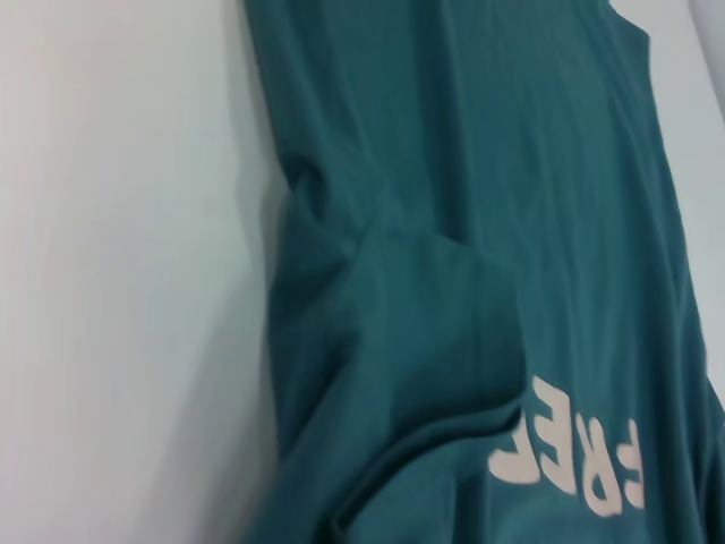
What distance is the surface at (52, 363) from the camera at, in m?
0.17 m
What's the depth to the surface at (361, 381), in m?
0.22 m
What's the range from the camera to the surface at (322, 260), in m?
0.24 m
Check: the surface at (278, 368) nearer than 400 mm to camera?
Yep
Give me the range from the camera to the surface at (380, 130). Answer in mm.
314 mm
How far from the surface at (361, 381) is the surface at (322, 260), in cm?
5 cm
